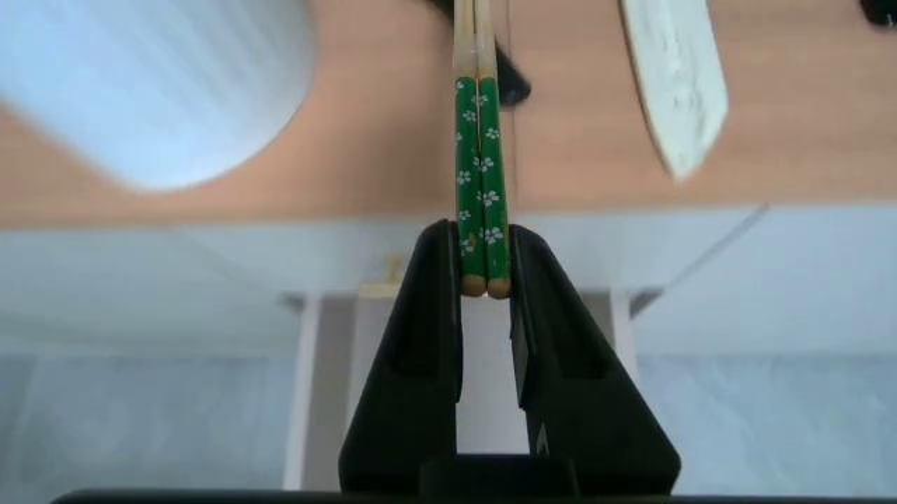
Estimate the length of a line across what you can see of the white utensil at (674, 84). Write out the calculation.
True span ≈ 5.1 cm
Edge pixels: (640, 92), (722, 74)
Span in the image = √((722 − 640)² + (92 − 74)²) = 84 px
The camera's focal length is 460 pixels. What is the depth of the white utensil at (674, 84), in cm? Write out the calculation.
Depth = focal length × true span / span in the image = 460 × 5.1 / 84 = 27.9 cm
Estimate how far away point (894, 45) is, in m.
0.30
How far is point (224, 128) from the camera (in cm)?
25.2
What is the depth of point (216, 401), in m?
1.00
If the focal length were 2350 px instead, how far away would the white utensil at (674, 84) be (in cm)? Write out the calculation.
Depth = focal length × true span / span in the image = 2350 × 5.1 / 84 = 142.7 cm
